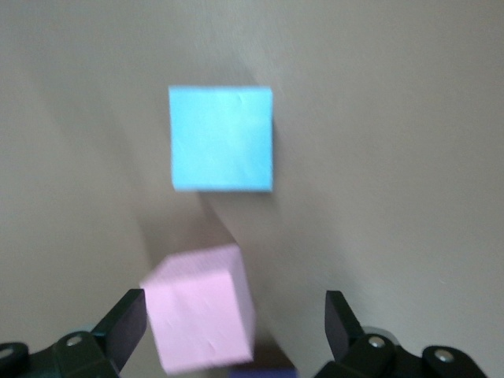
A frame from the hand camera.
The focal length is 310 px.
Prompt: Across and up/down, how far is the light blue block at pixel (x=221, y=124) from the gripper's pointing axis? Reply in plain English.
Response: The sideways and vertical offset from the gripper's axis to the light blue block at pixel (x=221, y=124) is 0.9 cm to the left and 10.1 cm up.

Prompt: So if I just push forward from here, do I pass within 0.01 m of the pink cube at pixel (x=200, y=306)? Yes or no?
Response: No.

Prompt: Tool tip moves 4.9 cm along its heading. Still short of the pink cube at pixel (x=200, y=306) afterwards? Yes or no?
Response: No.

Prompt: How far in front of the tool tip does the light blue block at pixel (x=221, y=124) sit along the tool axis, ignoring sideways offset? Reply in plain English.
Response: The fingertips would draw level with the light blue block at pixel (x=221, y=124) after a forward move of 2.8 cm.

